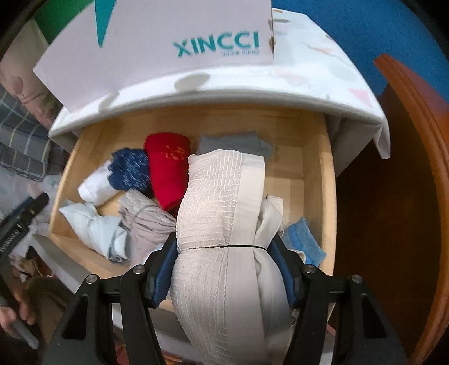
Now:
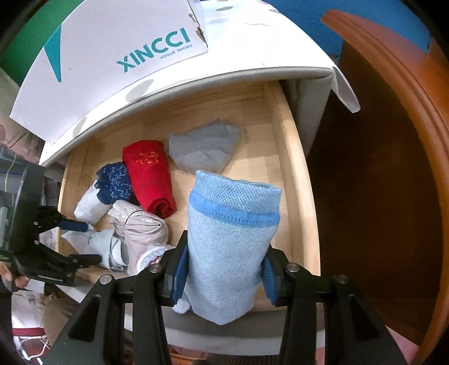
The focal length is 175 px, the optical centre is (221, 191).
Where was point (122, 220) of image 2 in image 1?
[133, 212]
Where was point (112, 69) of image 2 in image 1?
[164, 49]
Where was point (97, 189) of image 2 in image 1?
[110, 172]
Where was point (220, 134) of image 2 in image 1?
[254, 147]
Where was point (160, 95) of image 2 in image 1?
[217, 95]
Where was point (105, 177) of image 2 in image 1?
[122, 161]
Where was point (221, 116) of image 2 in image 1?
[255, 128]
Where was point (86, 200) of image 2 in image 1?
[95, 179]
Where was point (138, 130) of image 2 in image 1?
[164, 120]
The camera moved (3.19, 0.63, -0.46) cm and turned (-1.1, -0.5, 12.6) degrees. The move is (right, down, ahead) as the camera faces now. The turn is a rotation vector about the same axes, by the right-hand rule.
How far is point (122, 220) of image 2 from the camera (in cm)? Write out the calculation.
In image 1: (133, 212)
Lens distortion: too large to triangulate
Estimated depth: about 20.5 cm
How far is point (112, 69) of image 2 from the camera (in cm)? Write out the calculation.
In image 1: (164, 49)
Lens distortion: too large to triangulate
Estimated depth: about 11.2 cm
